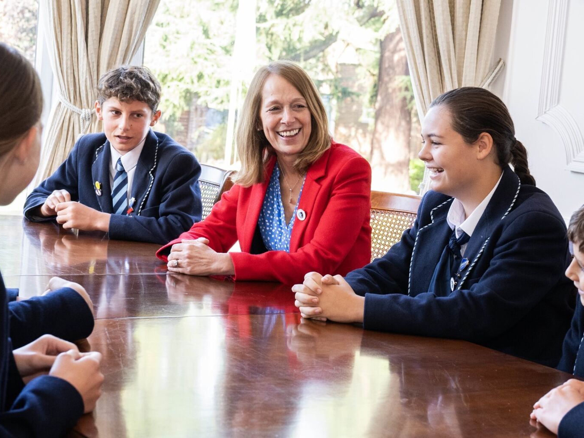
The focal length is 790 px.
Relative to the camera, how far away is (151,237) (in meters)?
2.56

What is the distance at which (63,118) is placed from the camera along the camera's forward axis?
386cm

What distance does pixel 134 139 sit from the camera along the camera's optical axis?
281 centimetres

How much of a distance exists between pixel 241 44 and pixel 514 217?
2898 mm

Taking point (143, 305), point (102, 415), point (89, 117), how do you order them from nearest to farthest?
point (102, 415)
point (143, 305)
point (89, 117)

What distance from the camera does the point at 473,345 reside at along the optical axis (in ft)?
5.34

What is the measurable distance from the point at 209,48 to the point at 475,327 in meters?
3.04

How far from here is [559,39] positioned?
3570 mm

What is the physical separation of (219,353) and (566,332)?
0.87m

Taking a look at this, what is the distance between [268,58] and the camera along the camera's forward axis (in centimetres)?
442

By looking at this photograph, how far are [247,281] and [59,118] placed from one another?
2144mm

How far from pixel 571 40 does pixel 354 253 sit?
180 centimetres

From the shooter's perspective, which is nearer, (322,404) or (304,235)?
(322,404)

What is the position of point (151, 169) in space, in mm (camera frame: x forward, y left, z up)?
(2820, 506, 179)

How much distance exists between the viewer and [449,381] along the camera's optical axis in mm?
1347

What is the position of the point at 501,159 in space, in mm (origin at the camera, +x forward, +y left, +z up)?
(1945, -517, 147)

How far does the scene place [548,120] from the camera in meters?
3.61

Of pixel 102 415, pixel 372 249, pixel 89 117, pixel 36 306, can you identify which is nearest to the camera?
pixel 102 415

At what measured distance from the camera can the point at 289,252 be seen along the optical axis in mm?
2389

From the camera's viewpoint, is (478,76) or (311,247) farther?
(478,76)

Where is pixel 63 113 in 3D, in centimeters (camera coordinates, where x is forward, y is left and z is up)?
(387, 113, 52)

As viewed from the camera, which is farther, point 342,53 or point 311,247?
point 342,53

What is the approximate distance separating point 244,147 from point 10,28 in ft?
6.71
